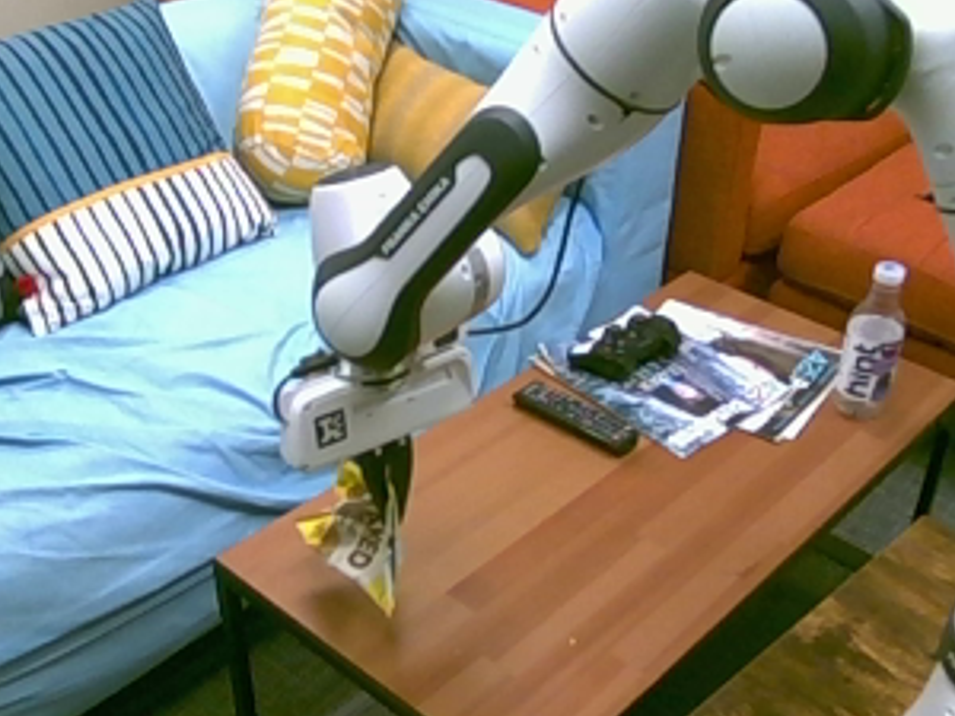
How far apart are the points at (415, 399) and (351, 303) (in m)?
0.227
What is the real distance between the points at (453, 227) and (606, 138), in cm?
12.5
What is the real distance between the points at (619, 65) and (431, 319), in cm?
25.3
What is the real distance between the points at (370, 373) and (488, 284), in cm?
14.6
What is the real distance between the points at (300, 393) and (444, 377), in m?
0.151
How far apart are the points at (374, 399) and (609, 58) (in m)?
0.423
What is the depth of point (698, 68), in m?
0.857
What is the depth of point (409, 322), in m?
0.969
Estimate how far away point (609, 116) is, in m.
0.869
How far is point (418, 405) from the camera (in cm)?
118.9
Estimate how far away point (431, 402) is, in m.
1.197
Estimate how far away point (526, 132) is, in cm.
87.4
